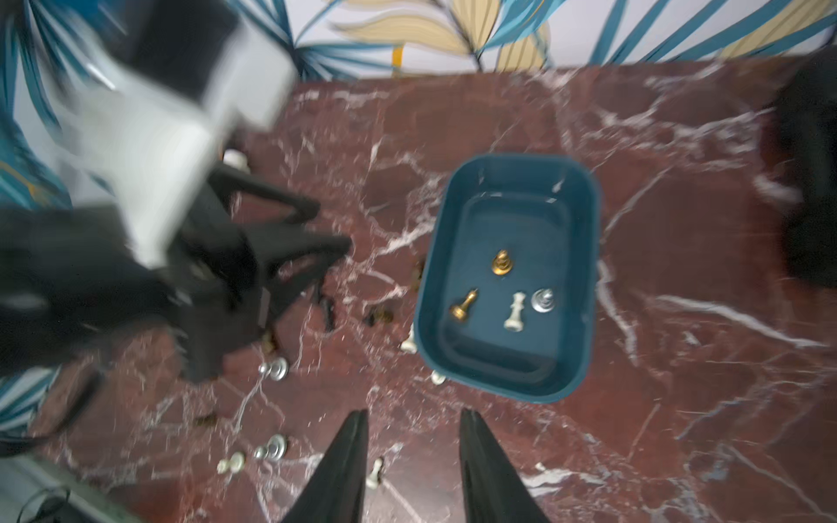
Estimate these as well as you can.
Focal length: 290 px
Question: how far ahead of the gripper tips is the white pawn at [512, 324] along its axis
Answer: The white pawn at [512, 324]: 8.3 inches.

Question: so is the white pawn at [512, 324] left of the tool tip or what
Answer: no

